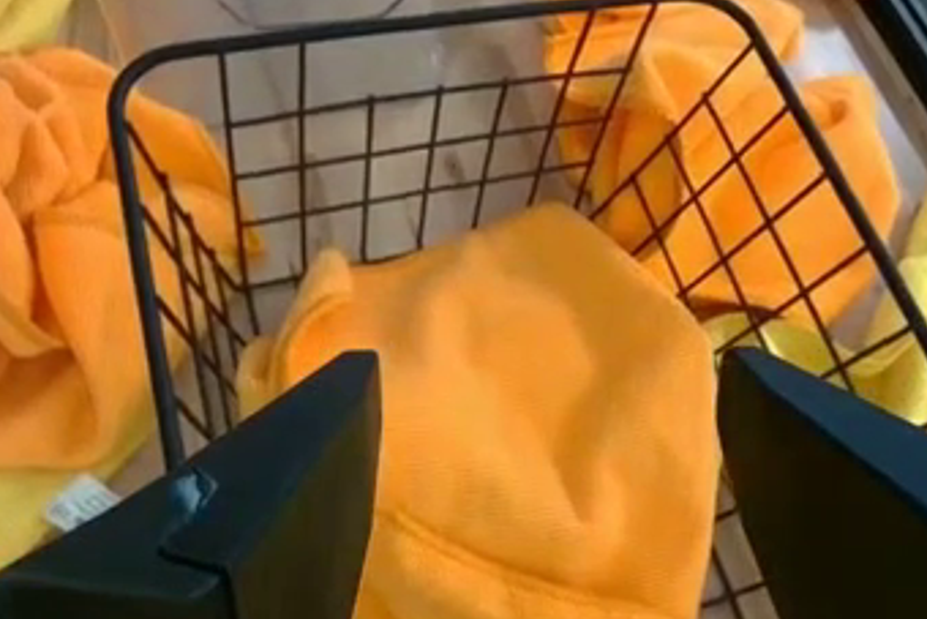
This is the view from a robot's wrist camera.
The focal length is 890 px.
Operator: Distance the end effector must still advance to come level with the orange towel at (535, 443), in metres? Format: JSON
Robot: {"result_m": 0.180}
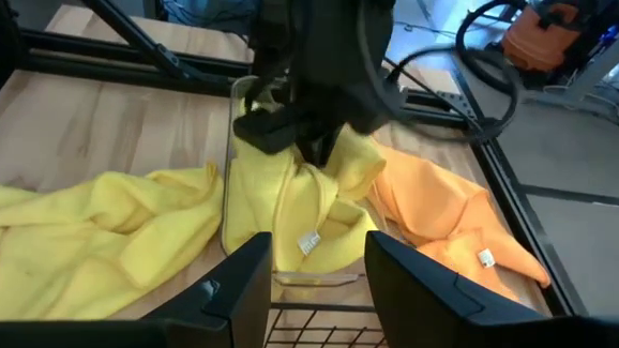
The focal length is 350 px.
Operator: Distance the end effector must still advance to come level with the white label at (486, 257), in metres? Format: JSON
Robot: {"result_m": 0.296}
